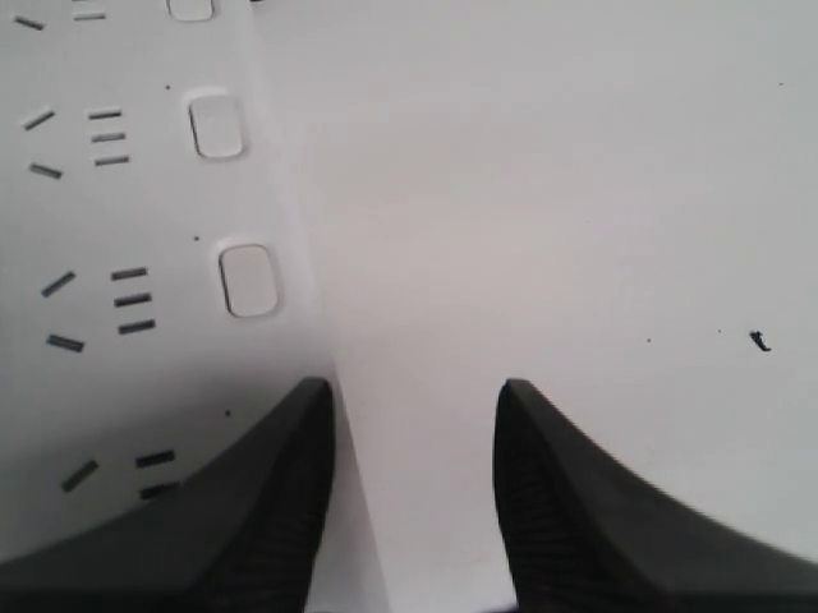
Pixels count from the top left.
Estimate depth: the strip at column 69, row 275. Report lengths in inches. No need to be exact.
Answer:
6 inches.
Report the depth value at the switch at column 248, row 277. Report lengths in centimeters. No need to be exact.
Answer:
15 centimeters.
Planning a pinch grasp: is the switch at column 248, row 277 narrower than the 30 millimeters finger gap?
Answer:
Yep.
